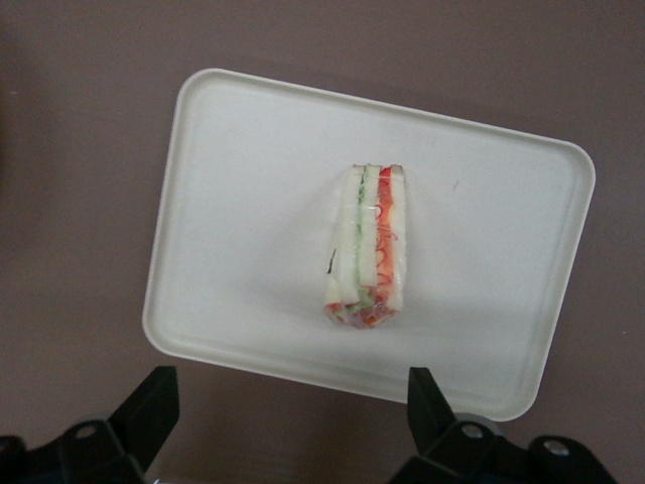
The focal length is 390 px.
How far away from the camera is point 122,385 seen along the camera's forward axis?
38.2 centimetres

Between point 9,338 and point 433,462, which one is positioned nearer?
point 433,462

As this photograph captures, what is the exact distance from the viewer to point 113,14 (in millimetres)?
346

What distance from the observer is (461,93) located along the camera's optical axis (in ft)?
1.131

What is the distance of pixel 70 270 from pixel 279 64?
27.6 cm

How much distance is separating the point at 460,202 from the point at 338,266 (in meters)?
0.131

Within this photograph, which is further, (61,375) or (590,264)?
(61,375)

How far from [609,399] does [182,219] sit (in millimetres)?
437

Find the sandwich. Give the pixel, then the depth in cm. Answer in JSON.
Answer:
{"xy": [367, 247], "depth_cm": 30.7}

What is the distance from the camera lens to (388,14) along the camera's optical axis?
0.340 metres

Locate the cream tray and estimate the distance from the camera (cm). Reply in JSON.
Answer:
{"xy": [243, 172], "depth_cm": 35.5}

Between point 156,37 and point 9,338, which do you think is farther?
point 9,338

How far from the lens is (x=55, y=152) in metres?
0.359

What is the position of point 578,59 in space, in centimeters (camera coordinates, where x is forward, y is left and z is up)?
(33.9, -22.1, 16.3)

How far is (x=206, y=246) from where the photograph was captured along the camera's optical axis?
36.3cm

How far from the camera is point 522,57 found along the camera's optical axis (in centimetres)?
34.0

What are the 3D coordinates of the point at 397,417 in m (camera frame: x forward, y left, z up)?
(0.378, -0.070, -0.166)

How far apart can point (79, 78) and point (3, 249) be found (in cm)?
17.7

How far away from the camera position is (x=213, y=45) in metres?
0.346
